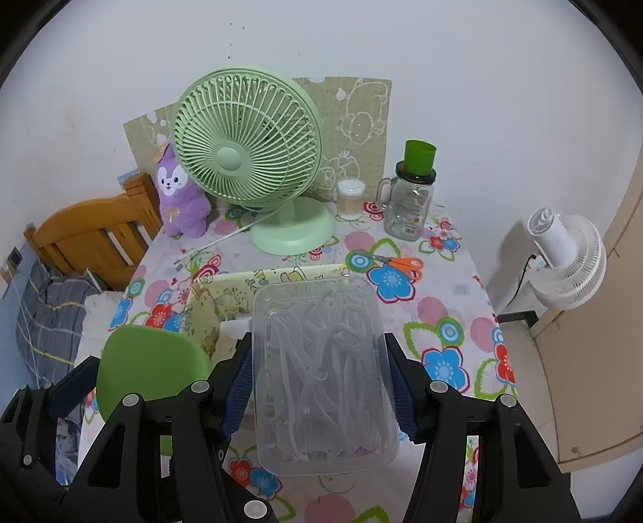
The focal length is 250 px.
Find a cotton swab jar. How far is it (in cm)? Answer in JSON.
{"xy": [351, 198], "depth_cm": 46.2}
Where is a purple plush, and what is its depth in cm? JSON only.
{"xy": [181, 200], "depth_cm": 43.6}
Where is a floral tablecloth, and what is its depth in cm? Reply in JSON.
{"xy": [442, 322], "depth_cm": 34.3}
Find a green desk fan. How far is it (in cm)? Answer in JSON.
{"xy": [257, 160], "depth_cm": 26.6}
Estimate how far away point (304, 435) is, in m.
0.088
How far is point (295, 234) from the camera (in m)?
0.452
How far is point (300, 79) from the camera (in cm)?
35.1
